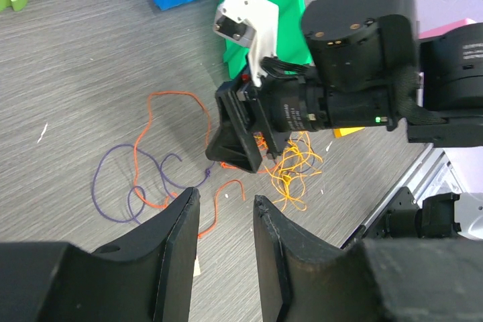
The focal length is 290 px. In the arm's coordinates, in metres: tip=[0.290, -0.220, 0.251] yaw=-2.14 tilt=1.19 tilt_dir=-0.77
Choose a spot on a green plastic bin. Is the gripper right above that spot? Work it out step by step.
Green plastic bin: at (292, 51)
Where the gripper would land: (140, 224)
Error right in the image: about 0.214 m
Error up in the image: about 0.281 m
Image right, in the arm's axes = (cos(yaw), sin(yaw)) = (cos(-2.14), sin(-2.14)) = (-0.539, -0.842)
Image up, in the arm's axes = (-sin(yaw), cos(yaw)) = (0.842, -0.539)
Move = error right * image right + error up * image up = 0.214 * (-0.539, -0.842) + 0.281 * (0.842, -0.539) = (0.121, -0.332) m
New position = tip + move = (0.290, -0.220) + (0.121, -0.332) = (0.411, -0.552) m
Distance to move = sqrt(0.121^2 + (-0.332)^2) = 0.353 m
Lined up (within 0.02 m)? 0.353 >= 0.02, so no
